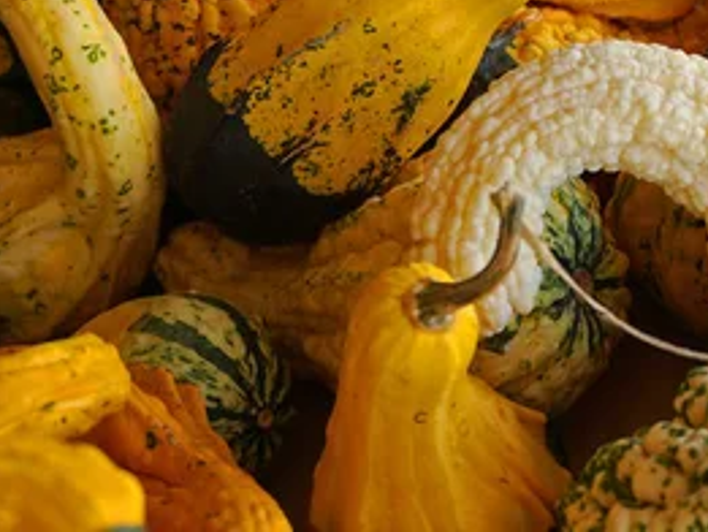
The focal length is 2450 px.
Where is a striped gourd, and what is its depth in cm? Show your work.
Pixel: (210, 365)
Opposite edges: (131, 299), (283, 422)
Apparent size = √((283 − 131)² + (422 − 299)²) = 196 px
Real size ≈ 5.7 cm
Depth = focal length × real size ÷ apparent size = 2450 × 5.7 ÷ 196 = 71.2 cm
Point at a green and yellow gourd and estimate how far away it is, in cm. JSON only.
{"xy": [337, 85], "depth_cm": 71.7}
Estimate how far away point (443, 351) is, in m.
0.62
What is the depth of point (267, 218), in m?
0.74
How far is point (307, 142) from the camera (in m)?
0.72
